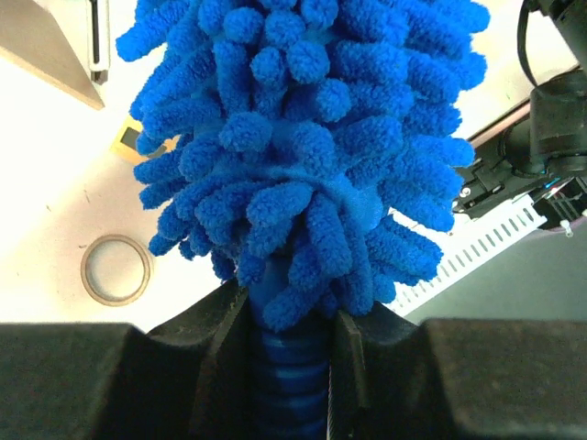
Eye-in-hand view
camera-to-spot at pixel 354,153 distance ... 3.4 in
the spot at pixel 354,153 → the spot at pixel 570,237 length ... 18.1 in
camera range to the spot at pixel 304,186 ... 3.5 in
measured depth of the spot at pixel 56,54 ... 16.5 in
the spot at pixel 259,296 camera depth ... 3.8 in
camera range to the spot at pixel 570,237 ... 16.6 in
